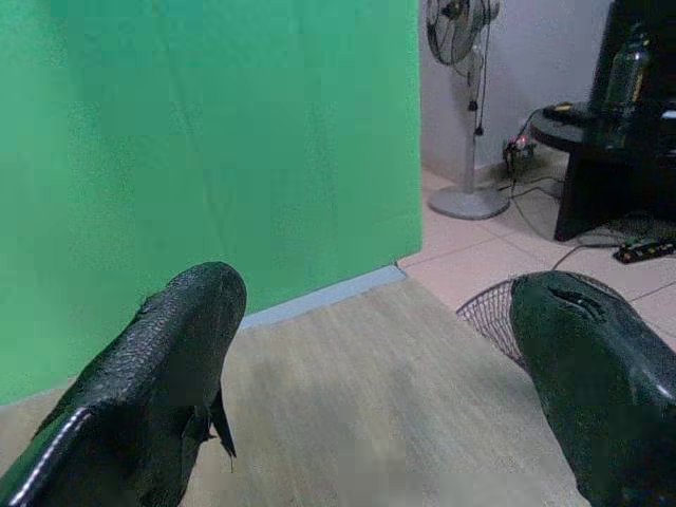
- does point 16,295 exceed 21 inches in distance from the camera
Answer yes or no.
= no
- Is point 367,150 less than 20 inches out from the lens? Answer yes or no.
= yes
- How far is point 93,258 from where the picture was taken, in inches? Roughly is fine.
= 10
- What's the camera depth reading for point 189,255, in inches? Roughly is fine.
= 11
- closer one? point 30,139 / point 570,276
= point 570,276
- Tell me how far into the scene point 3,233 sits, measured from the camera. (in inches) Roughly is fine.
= 9
